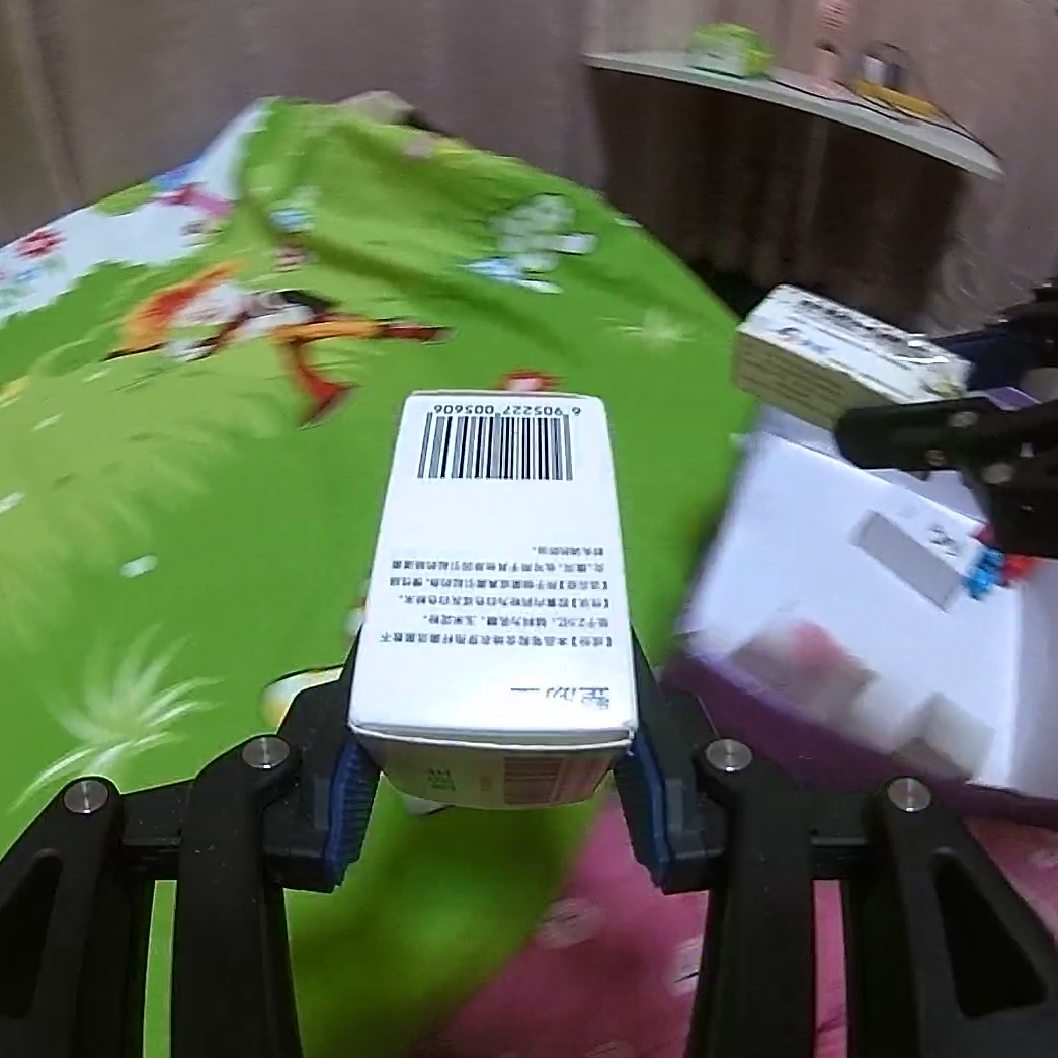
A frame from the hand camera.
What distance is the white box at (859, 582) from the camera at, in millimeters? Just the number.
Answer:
356
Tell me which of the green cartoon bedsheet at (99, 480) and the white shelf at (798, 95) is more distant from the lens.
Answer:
white shelf
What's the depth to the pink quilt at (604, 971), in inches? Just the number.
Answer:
6.2
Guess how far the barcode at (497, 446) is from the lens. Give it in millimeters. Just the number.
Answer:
108
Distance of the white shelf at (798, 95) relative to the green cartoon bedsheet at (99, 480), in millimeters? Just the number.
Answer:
986
